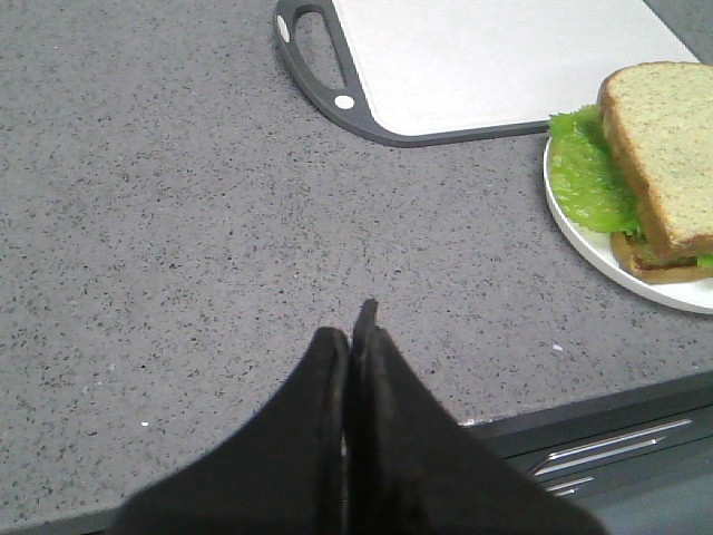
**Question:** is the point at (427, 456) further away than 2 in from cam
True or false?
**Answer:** true

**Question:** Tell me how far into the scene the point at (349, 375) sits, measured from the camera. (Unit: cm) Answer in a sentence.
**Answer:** The point at (349, 375) sits 10.9 cm from the camera.

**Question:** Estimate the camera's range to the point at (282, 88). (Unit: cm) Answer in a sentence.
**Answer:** From the viewpoint of this photo, the point at (282, 88) is 43.3 cm away.

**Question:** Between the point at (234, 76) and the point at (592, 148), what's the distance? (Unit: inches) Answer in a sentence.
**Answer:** The point at (234, 76) and the point at (592, 148) sit about 10.8 in from each other.

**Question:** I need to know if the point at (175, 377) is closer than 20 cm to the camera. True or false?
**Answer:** false

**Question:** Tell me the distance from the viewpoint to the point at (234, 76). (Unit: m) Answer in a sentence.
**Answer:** The range from the camera to the point at (234, 76) is 0.438 m.

